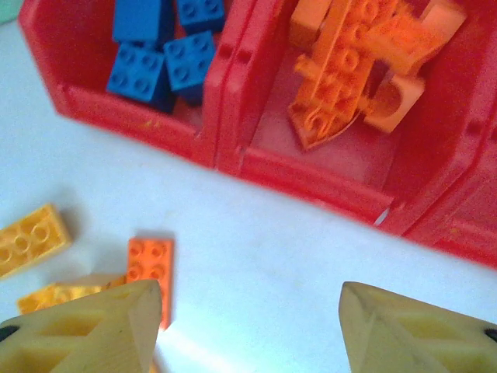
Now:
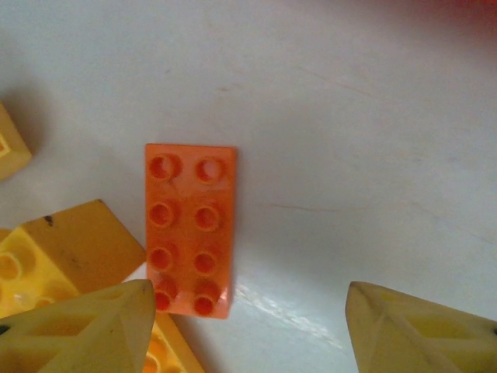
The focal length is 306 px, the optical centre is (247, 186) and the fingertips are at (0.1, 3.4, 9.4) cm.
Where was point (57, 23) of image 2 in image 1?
[91, 178]
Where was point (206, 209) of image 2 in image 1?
[156, 271]
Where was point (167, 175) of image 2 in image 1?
[138, 253]
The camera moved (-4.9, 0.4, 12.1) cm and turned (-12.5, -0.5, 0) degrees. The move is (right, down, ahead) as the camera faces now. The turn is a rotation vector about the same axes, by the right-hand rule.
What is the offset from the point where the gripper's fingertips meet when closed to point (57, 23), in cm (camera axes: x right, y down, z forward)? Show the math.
Match in image 1: (91, 178)
Lens distortion: small
With the camera's turn undone = (91, 178) rotated by (12.5, 0.5, 0) degrees = (90, 110)
Shift in y = 110 - 23 = 87 px
Pixels from centre = 110 - 186 = -76 px
Depth = (focal length * move down - pixels from centre * move ahead) / shift = (306 * 0.4 - (-76) * 12.1) / 87 = (122.4 - (-919.6)) / 87 = 1042 / 87 = 12.0 cm
Right of the camera = (x - centre x) * depth / focal length = (57 - 247) * 12.0 / 306 = -7.5 cm
Down from the camera = (y - centre y) * depth / focal length = (23 - 186) * 12.0 / 306 = -6.4 cm
Offset = (right, down, depth) - fingertips = (-7.5, -6.4, 12.0) - (0.1, 3.4, 9.4) = (-7.6, -9.8, 2.6) cm
Between the fingers? no
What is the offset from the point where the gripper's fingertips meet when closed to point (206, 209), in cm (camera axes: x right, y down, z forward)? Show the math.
Match in image 1: (156, 271)
Lens distortion: small
With the camera's turn undone = (156, 271) rotated by (12.5, 0.5, 0) degrees = (162, 202)
Shift in x = 162 - 206 = -44 px
Pixels from centre = 162 - 247 = -85 px
Depth = (focal length * move right - pixels from centre * move ahead) / shift = (306 * (-4.9) - (-85) * 12.1) / (-44) = (-1499.4 - (-1028.5)) / (-44) = -470.9 / (-44) = 10.7 cm
Right of the camera = (x - centre x) * depth / focal length = (206 - 247) * 10.7 / 306 = -1.4 cm
Down from the camera = (y - centre y) * depth / focal length = (209 - 186) * 10.7 / 306 = 0.8 cm
Offset = (right, down, depth) - fingertips = (-1.4, 0.8, 10.7) - (0.1, 3.4, 9.4) = (-1.5, -2.6, 1.3) cm
Between the fingers? no
